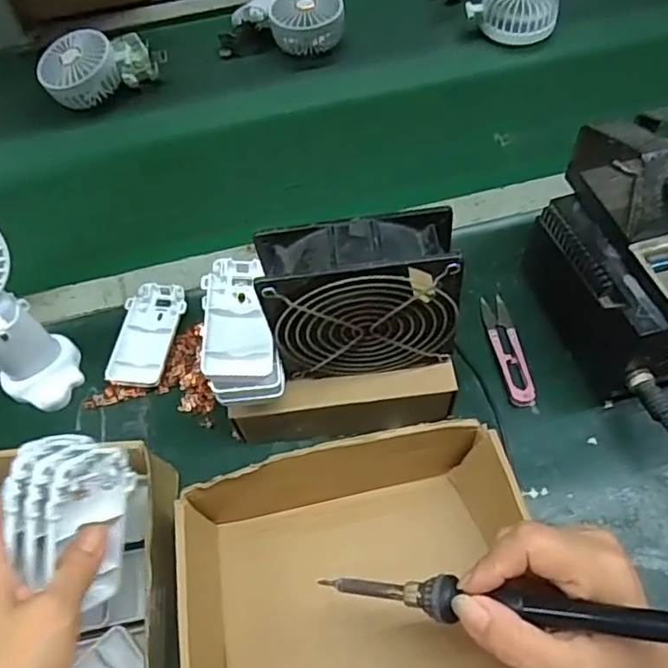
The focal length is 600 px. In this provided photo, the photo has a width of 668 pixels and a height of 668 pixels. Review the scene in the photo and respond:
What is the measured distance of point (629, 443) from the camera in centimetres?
45.0

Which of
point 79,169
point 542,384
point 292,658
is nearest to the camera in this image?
point 292,658

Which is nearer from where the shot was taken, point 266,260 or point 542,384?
point 266,260

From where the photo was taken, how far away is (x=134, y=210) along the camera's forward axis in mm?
701

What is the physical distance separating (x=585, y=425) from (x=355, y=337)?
0.663 feet

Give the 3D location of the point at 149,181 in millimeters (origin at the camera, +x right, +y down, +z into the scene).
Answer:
(-218, -180, 706)

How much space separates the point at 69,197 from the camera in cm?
66.5

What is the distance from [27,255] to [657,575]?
0.652m

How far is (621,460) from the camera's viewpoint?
1.443 feet

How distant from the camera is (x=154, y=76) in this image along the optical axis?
711 mm

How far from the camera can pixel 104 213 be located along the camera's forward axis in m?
0.680

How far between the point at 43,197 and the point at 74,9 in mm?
295

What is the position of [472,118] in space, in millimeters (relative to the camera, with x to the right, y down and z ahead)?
(179, -279, 768)

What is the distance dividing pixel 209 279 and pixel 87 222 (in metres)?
0.331

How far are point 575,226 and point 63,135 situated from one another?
0.563 metres

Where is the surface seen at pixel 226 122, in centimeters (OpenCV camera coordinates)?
(-13.3, -26.3, 74.3)

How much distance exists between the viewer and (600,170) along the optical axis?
1.583 feet

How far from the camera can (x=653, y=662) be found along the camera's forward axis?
10.82 inches

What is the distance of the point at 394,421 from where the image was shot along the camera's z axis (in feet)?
1.506

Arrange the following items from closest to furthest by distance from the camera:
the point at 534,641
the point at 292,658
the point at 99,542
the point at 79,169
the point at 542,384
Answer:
1. the point at 534,641
2. the point at 99,542
3. the point at 292,658
4. the point at 542,384
5. the point at 79,169

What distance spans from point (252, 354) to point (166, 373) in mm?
136

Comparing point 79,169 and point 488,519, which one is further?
point 79,169

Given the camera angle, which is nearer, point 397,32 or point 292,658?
point 292,658
